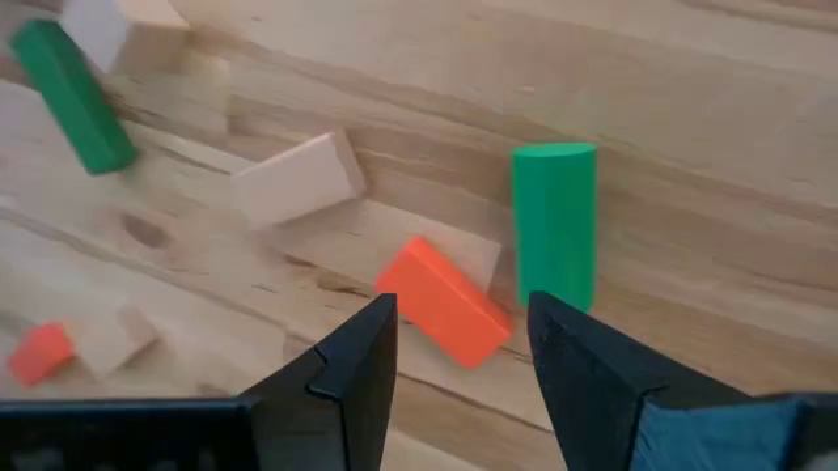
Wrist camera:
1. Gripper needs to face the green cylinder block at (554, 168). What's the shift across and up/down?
33 mm to the right, 27 mm up
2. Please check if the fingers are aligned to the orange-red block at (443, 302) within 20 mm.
Nope
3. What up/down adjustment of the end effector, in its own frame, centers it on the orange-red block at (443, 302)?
37 mm down
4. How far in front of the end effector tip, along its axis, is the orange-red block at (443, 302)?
70 mm
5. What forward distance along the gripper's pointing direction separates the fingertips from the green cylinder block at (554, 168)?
48 mm
